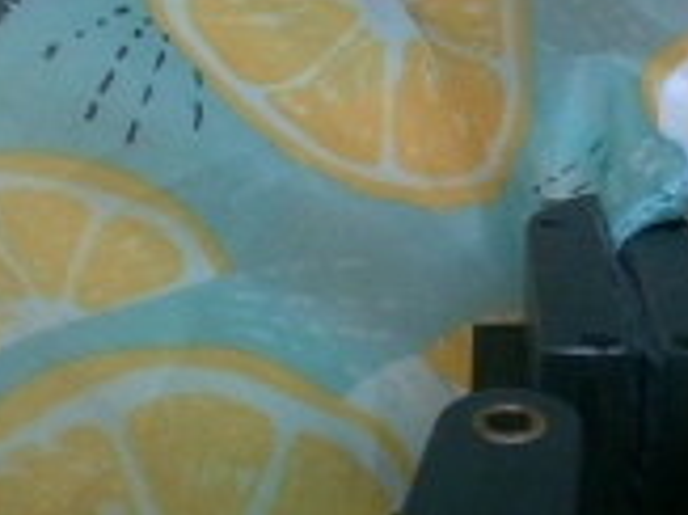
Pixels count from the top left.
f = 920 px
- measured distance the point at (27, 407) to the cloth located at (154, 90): 6 cm
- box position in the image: not in frame
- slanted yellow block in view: N
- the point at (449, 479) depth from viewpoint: 7 cm
